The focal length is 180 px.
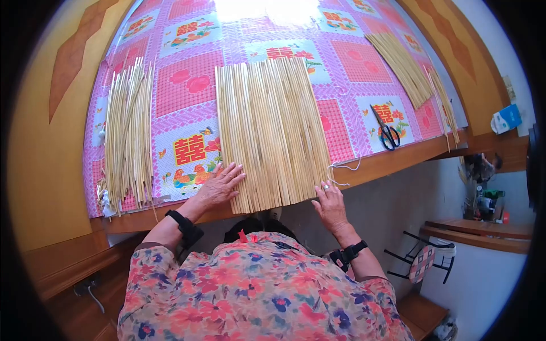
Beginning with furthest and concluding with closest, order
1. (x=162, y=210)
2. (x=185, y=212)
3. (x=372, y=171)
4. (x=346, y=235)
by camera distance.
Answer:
(x=372, y=171) > (x=162, y=210) > (x=346, y=235) > (x=185, y=212)

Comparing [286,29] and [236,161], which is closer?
[236,161]

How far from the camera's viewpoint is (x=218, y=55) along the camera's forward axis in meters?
0.56

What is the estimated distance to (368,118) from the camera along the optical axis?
0.60 meters

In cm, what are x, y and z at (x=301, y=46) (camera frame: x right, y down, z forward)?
(11.9, -51.6, 59.6)

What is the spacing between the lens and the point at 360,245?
14.67 inches

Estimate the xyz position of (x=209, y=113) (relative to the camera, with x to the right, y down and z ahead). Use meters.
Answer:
(-0.214, -0.188, 0.540)

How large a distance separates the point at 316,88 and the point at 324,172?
0.31 metres

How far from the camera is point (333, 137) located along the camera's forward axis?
0.58 metres

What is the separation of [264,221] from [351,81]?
1.00 metres

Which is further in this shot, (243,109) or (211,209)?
(243,109)

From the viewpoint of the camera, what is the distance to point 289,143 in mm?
544

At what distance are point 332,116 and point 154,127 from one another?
0.66m

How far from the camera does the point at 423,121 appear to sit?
2.126 feet

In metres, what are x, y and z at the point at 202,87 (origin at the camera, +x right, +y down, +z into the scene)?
(-0.253, -0.292, 0.544)

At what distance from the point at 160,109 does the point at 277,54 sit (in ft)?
1.62

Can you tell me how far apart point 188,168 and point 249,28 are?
0.64 m

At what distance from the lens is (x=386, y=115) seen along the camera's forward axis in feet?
2.02

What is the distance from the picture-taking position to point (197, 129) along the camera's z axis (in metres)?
0.53

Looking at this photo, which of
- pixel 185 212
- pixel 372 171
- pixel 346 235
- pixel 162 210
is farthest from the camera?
pixel 372 171

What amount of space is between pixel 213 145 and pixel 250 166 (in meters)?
0.14

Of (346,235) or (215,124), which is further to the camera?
(215,124)

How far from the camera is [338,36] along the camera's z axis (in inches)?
24.52
